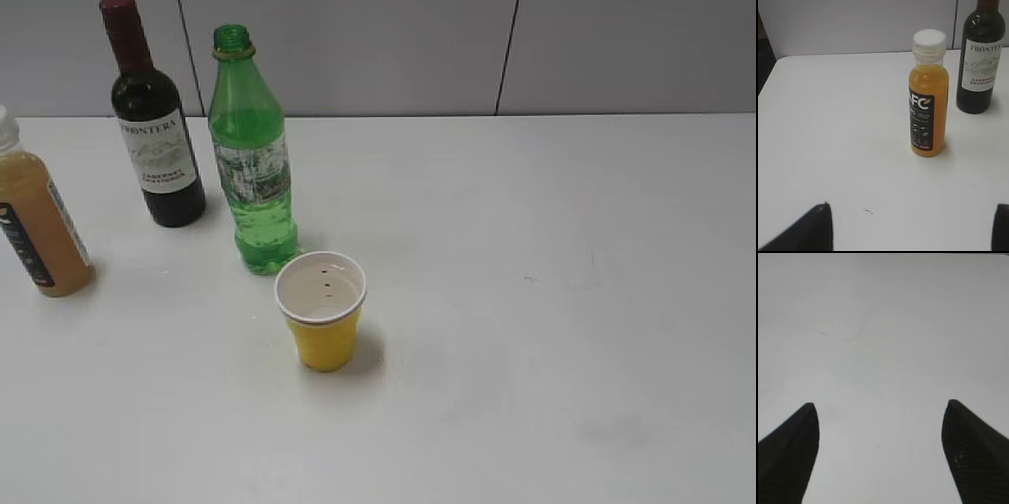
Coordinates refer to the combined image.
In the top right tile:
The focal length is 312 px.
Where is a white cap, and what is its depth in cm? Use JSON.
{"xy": [929, 42], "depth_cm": 34.8}
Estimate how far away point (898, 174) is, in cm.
45.5
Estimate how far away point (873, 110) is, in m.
0.558
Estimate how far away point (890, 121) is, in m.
0.537
